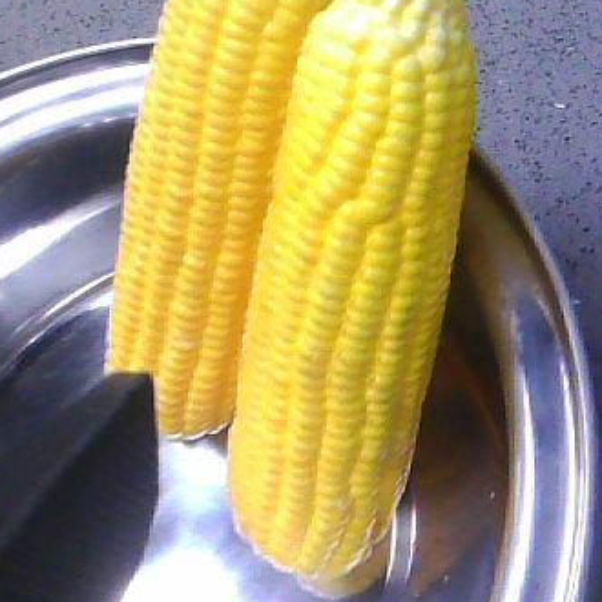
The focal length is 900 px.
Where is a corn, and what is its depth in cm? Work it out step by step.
Pixel: (354, 261)
Opposite edges: (271, 204), (454, 240)
Size in pixels = sqrt((454 - 271)^2 + (240 - 204)^2) = 187 px
Real size ≈ 4.2 cm
Depth = focal length * real size / size in pixels = 900 * 4.2 / 187 = 20.2 cm
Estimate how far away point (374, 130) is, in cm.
18.5
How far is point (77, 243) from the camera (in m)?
0.294
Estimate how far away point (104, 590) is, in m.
0.101
